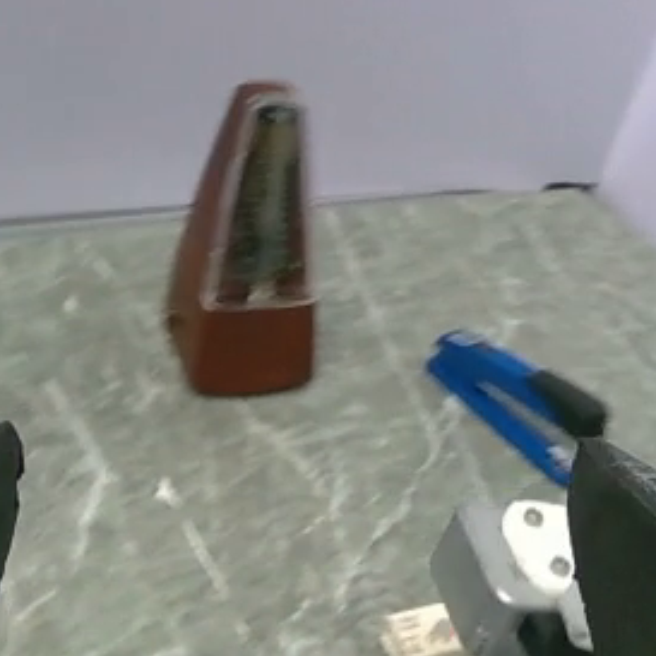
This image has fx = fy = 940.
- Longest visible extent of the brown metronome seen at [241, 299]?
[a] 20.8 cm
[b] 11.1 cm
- a
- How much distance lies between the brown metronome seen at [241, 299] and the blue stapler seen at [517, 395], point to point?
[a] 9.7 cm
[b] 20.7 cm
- b
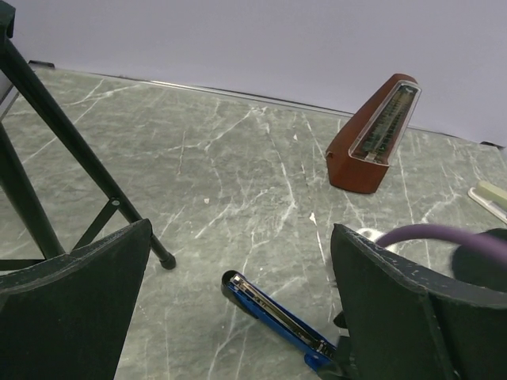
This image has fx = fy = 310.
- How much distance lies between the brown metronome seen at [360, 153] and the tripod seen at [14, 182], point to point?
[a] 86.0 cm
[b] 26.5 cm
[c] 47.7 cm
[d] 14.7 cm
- c
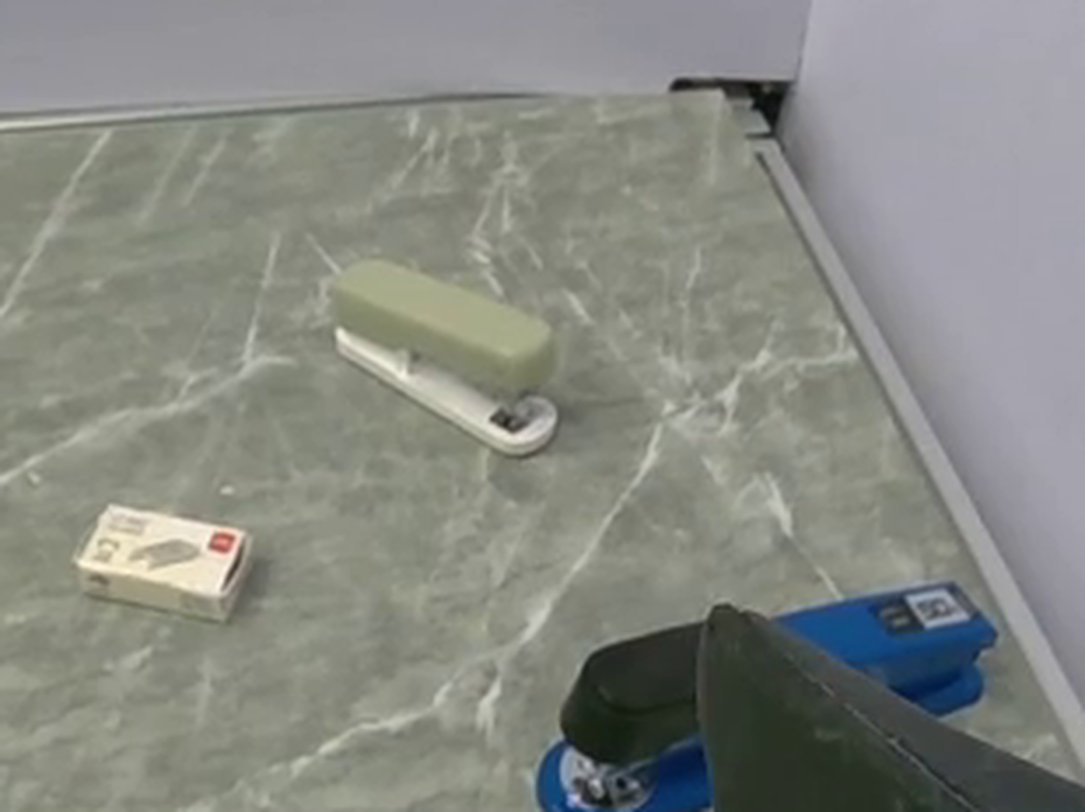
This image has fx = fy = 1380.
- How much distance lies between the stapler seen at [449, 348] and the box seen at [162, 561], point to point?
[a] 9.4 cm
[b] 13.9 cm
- b
